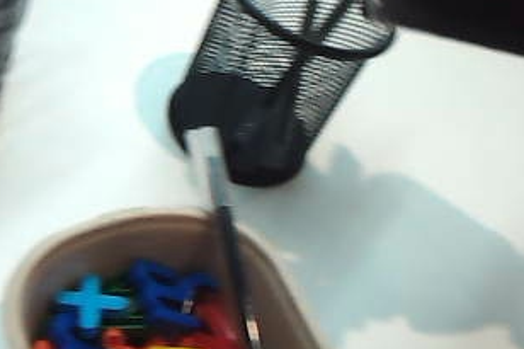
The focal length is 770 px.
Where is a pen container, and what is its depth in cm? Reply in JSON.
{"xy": [276, 60], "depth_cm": 34.7}
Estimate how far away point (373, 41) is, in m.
0.37
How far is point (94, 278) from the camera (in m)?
0.30
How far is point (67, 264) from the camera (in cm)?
28.9
